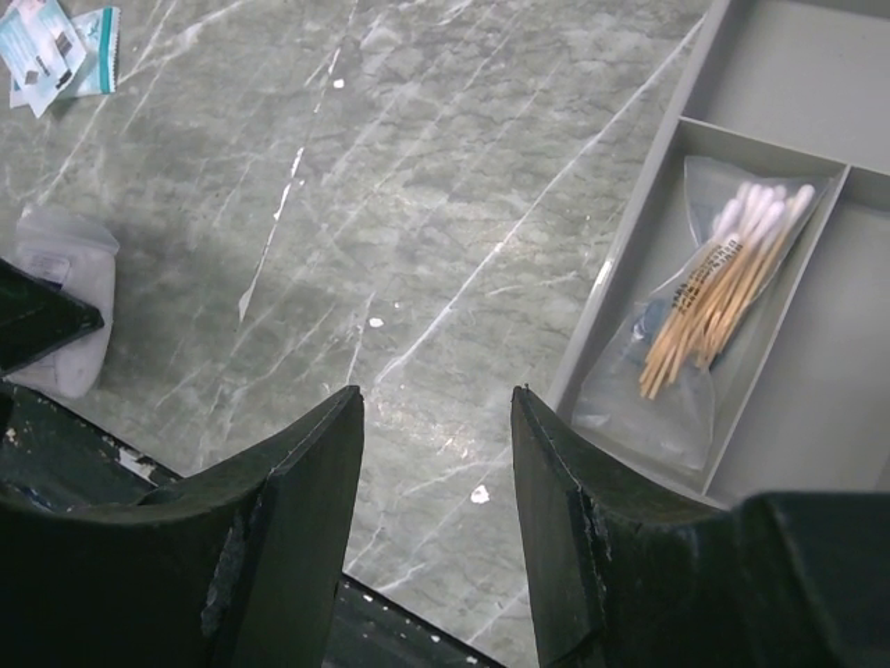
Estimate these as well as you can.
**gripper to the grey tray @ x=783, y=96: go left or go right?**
right

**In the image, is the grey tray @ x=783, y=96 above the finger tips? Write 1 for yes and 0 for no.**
1

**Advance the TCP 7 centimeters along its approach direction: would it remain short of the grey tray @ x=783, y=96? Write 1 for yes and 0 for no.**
1

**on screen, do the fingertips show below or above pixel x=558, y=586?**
above

